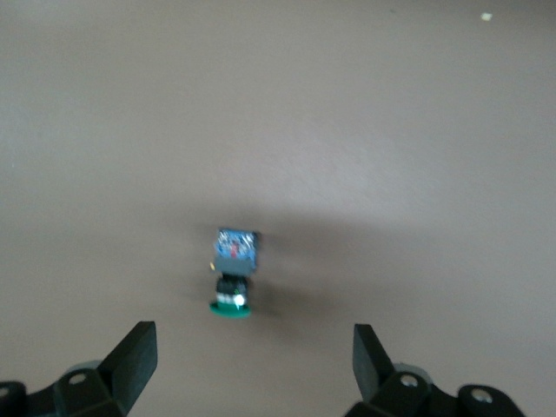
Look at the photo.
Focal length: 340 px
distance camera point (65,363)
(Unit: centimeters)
35 cm
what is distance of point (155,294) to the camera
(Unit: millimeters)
341 mm
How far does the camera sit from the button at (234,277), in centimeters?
31 cm
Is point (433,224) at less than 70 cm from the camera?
yes
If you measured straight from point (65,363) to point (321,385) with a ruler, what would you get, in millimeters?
270 mm
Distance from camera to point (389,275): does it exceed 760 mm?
no
